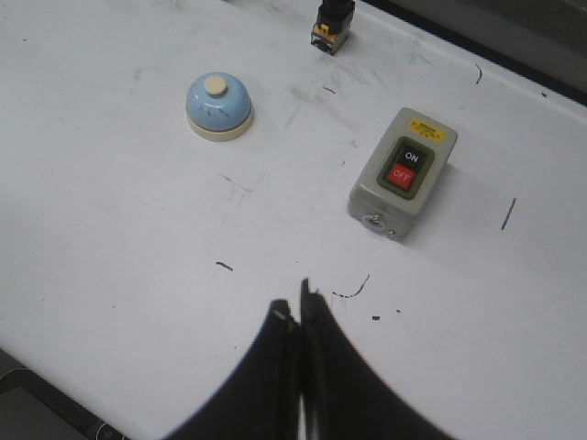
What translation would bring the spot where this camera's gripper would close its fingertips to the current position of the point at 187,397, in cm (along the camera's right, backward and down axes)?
(-7.8, -21.2, 10.4)

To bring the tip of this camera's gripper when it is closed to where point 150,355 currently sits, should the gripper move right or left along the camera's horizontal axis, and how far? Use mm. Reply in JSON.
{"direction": "left", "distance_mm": 107}

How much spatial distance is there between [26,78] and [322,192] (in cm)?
30.3

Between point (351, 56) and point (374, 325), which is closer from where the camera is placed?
point (374, 325)

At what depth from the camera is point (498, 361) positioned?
0.358 metres

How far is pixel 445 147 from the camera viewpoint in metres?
0.378

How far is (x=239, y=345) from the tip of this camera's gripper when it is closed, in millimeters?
246

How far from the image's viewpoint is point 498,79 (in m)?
0.481

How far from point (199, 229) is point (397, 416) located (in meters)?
0.333

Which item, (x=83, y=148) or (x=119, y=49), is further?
(x=119, y=49)

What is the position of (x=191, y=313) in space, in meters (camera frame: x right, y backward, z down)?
(-0.078, -0.355, 0.081)

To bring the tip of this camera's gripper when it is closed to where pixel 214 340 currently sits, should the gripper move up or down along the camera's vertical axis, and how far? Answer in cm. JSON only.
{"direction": "down", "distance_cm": 6.9}

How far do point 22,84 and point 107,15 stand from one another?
0.115 metres

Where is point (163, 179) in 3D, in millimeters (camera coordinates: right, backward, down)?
(-113, -402, -27)

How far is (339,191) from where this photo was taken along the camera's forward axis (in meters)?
0.411

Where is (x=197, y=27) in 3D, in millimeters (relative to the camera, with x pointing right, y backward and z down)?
(-98, -481, -192)

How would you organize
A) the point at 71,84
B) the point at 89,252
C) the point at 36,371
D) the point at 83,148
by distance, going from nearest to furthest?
1. the point at 36,371
2. the point at 89,252
3. the point at 83,148
4. the point at 71,84

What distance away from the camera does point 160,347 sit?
13.44 inches

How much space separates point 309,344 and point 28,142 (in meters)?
0.404

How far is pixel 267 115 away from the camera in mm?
441

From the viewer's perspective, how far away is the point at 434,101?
18.22 inches

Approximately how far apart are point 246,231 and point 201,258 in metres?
0.044

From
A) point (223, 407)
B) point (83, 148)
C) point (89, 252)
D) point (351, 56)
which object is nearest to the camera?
point (223, 407)

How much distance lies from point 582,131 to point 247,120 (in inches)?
13.33

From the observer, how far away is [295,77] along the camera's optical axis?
463mm

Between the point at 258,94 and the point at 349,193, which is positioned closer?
the point at 349,193

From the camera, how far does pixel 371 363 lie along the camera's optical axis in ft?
1.150
